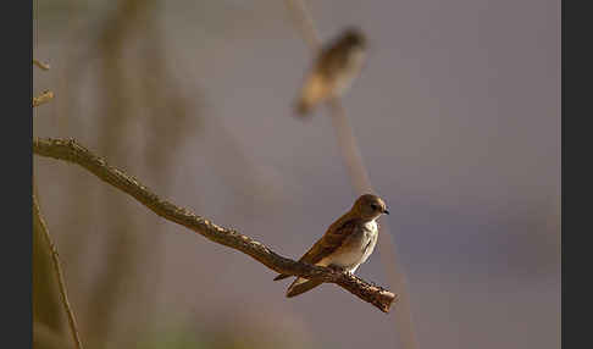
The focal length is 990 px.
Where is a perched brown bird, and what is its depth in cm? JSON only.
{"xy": [343, 242], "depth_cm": 95.1}
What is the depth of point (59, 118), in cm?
113.6
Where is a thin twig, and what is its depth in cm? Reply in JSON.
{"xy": [206, 226], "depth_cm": 82.9}
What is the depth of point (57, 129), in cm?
112.1
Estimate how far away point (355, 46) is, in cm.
94.0
